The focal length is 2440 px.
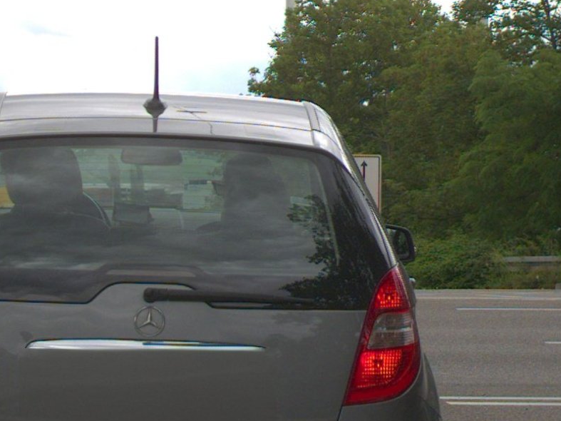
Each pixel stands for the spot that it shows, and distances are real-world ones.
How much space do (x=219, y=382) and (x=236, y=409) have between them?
11cm

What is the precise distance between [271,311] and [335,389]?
0.27 meters

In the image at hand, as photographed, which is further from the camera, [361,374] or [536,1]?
[536,1]

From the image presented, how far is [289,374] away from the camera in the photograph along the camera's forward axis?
21.7ft

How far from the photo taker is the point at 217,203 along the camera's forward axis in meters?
6.65

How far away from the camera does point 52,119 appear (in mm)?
6778

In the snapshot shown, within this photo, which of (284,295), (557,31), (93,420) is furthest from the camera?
(557,31)

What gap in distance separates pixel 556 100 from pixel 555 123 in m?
0.51

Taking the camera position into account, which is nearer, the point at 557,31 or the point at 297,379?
the point at 297,379

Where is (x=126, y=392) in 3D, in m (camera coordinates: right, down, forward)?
(-0.41, 0.49, 6.57)

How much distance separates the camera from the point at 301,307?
6.70 m

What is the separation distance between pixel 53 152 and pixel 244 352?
0.76m

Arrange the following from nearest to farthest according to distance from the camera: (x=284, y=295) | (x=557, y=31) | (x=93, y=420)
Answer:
1. (x=93, y=420)
2. (x=284, y=295)
3. (x=557, y=31)

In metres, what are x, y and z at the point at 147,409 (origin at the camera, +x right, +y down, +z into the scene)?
(-0.36, 0.53, 6.56)

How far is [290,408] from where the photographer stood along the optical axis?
6.58m

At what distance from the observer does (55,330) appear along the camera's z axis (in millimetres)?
6533

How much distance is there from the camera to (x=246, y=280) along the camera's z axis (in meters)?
6.66

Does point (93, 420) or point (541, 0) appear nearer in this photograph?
point (93, 420)

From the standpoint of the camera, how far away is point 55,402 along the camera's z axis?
21.6 feet

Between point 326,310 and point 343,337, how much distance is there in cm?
10

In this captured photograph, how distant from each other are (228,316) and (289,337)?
0.57 ft

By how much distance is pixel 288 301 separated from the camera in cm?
673

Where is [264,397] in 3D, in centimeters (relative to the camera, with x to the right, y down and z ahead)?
(-4, 50, 660)
